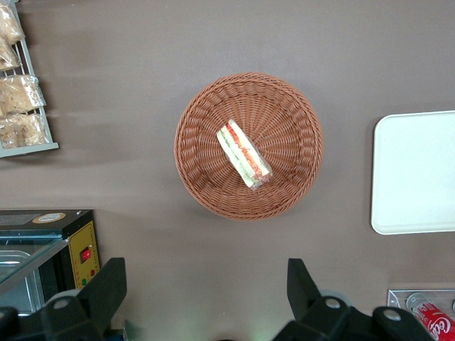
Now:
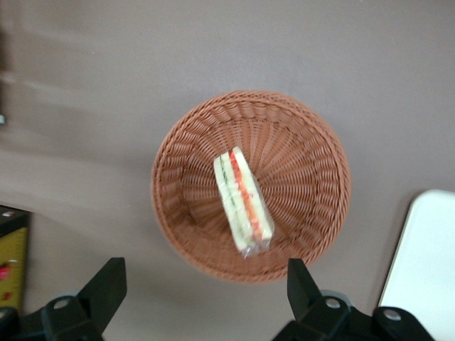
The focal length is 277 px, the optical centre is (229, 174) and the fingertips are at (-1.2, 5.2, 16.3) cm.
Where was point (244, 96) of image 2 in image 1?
[226, 81]
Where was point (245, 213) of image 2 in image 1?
[247, 162]
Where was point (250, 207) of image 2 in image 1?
[249, 157]
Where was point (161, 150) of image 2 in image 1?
[177, 135]
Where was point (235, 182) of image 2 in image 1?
[235, 144]
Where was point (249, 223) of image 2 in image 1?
[251, 167]
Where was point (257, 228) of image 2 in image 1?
[257, 169]
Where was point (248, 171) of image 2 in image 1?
[243, 134]
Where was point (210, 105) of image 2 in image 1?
[203, 93]
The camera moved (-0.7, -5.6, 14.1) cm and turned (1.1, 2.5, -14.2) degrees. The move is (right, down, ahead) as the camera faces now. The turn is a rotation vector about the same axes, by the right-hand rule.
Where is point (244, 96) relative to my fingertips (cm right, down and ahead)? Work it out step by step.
Same point in image 1: (226, 81)
Lens distortion: small
With the camera's turn undone = (226, 81) rotated by (-1.1, -2.5, 14.2) degrees = (236, 87)
Parallax in y = 87 - 96 = -9 px, too small to triangulate
Depth by eye: about 37.9 cm
Right of the camera = (x - centre x) * depth / focal length = (244 - 229) * 37.9 / 277 = 2.1 cm
Down from the camera = (y - centre y) * depth / focal length = (96 - 174) * 37.9 / 277 = -10.7 cm
From the fingertips = (right, down, depth) - fingertips = (2.1, -10.7, 37.9) - (-1.2, 5.2, 16.3) = (3.3, -15.9, 21.6) cm
Would closing now pinch that exact spot? no
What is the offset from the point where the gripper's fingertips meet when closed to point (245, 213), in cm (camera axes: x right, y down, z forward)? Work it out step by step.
Same point in image 1: (247, 162)
Lens distortion: small
With the camera's turn undone = (247, 162) rotated by (-1.1, -2.5, 14.2) degrees = (237, 171)
Parallax in y = 171 - 213 = -42 px
Pixels from centre = 171 - 174 = -3 px
Depth = (focal length * move down - pixels from centre * move ahead) / parallax = (277 * (-5.6) - (-3) * 14.1) / (-42) = (-1551.2 - (-42.3)) / (-42) = -1508.9 / (-42) = 35.9 cm
Right of the camera = (x - centre x) * depth / focal length = (245 - 229) * 35.9 / 277 = 2.1 cm
Down from the camera = (y - centre y) * depth / focal length = (213 - 174) * 35.9 / 277 = 5.1 cm
From the fingertips = (right, down, depth) - fingertips = (2.1, 5.1, 35.9) - (-1.2, 5.2, 16.3) = (3.3, -0.1, 19.6) cm
Would closing now pinch that exact spot? no
